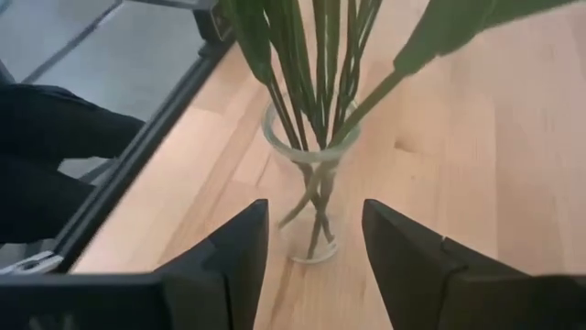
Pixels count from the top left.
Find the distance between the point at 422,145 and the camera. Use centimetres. Approximately 29.5 cm.
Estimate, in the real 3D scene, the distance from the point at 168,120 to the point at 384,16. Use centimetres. About 32.3 cm apart.
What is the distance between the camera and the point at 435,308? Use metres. The camera is 0.064 m from the point at 435,308.
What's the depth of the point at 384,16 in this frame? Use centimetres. I'd say 41.7 cm.
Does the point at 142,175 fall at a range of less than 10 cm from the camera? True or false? False
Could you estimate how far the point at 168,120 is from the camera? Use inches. The camera is 13.1 in from the point at 168,120.
